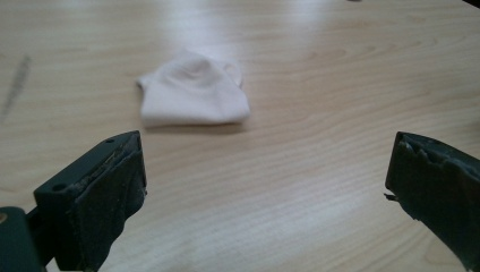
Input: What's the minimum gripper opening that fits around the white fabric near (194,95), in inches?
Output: 3.1
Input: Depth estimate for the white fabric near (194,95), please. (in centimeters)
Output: 20.4
